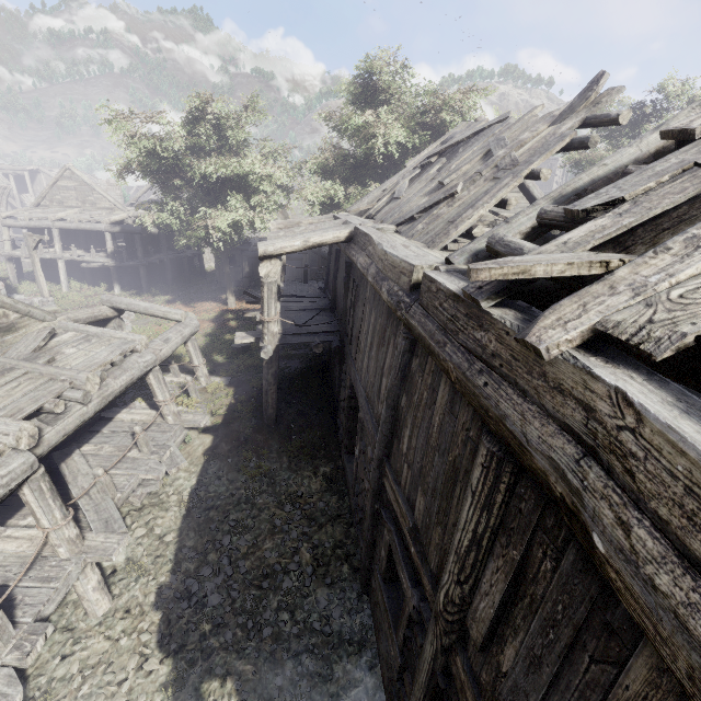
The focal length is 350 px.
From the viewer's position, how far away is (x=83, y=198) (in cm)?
2686

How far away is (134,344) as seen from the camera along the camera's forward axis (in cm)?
897

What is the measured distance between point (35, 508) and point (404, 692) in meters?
6.31

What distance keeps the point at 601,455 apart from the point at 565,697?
1473 millimetres

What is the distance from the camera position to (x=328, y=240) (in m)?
8.59

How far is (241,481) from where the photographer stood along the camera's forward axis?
9586mm

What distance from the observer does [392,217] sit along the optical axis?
958 cm

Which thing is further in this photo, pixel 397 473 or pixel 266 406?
pixel 266 406

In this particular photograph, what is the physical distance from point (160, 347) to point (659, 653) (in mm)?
10728

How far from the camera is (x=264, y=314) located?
30.2 ft

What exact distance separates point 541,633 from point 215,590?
7320 mm

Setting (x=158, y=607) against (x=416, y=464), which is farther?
(x=158, y=607)

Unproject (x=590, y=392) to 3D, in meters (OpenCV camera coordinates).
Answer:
(1.30, 0.23, 1.90)

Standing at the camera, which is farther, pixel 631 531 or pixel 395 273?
pixel 395 273

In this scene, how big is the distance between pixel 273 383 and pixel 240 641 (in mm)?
5758

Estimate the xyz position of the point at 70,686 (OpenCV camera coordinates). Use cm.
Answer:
(-483, 580, 605)

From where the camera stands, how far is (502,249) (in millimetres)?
3531

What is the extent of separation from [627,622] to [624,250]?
90.0 inches

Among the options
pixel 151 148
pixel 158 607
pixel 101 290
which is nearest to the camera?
pixel 158 607

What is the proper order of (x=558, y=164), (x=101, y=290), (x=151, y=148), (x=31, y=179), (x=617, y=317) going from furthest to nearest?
(x=558, y=164) > (x=31, y=179) > (x=101, y=290) > (x=151, y=148) > (x=617, y=317)

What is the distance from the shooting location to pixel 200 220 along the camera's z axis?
16750 mm

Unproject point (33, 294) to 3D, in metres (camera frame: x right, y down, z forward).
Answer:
(-24.03, -4.27, 26.56)

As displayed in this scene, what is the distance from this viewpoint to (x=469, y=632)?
309cm
